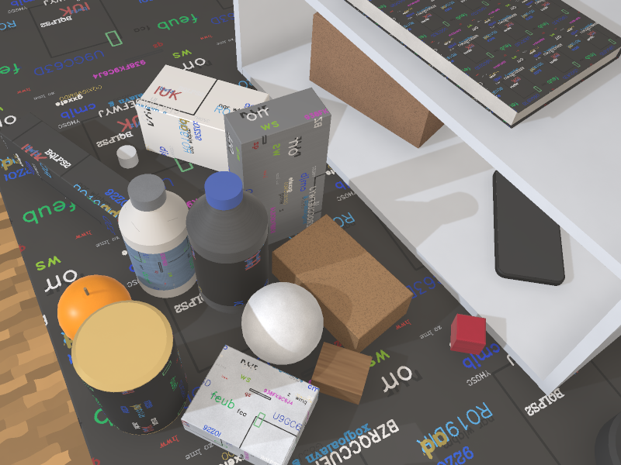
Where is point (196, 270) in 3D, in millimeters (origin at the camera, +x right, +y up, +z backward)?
(-105, -35, -570)

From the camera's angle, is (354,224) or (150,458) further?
(354,224)

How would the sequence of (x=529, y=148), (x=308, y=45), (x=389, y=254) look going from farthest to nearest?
(x=308, y=45), (x=389, y=254), (x=529, y=148)

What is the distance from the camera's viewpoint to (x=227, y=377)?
1.748 ft

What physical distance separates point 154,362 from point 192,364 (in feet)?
0.391

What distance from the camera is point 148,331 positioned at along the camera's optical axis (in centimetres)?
46.6

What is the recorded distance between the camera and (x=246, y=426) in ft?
1.672

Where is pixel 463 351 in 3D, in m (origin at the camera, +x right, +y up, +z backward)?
(0.144, -0.112, -0.585)

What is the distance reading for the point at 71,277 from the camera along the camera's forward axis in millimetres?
615

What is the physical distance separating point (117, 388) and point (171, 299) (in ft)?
0.556

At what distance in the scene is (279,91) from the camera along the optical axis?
76.3 centimetres

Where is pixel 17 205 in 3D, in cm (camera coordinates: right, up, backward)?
(-31.2, 2.8, -66.1)

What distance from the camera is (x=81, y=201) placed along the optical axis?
0.639 meters

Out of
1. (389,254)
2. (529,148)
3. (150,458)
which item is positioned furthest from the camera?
(389,254)

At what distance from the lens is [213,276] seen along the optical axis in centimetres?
54.7

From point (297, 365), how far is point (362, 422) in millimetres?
78

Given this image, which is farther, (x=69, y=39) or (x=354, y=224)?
(x=69, y=39)

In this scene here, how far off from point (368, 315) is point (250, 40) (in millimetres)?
391

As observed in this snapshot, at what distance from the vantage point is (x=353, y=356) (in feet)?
1.823

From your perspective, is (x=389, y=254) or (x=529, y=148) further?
(x=389, y=254)

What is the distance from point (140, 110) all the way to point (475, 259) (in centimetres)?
38.5

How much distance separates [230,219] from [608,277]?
0.393 meters

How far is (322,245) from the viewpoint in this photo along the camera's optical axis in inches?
23.66
